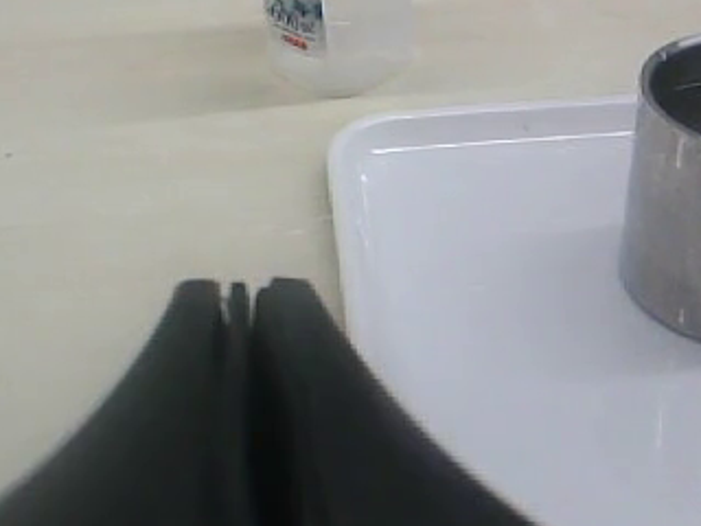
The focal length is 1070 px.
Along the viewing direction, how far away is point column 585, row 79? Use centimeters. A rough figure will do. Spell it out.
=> Fifty centimetres.
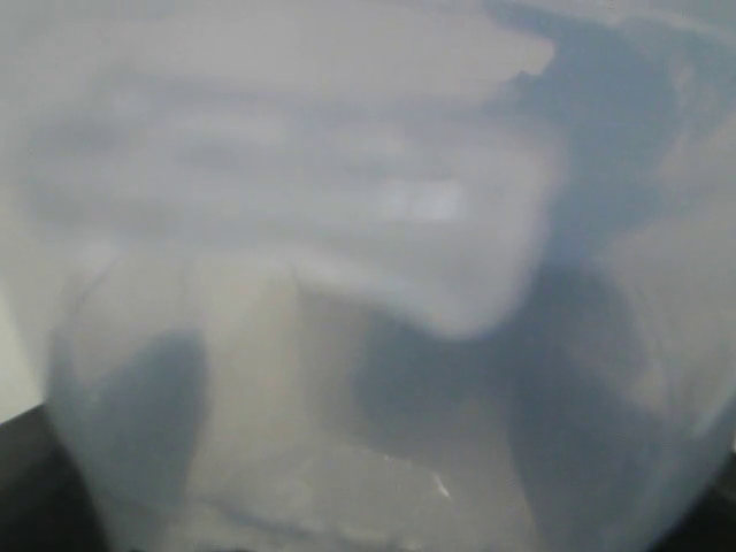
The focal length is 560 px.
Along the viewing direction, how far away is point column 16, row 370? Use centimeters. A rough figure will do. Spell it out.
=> Twenty-two centimetres.
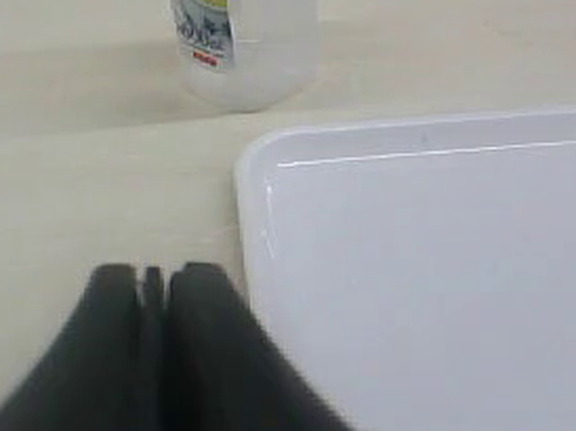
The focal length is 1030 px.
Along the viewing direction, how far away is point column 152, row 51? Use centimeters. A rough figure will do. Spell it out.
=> Fifty-five centimetres.
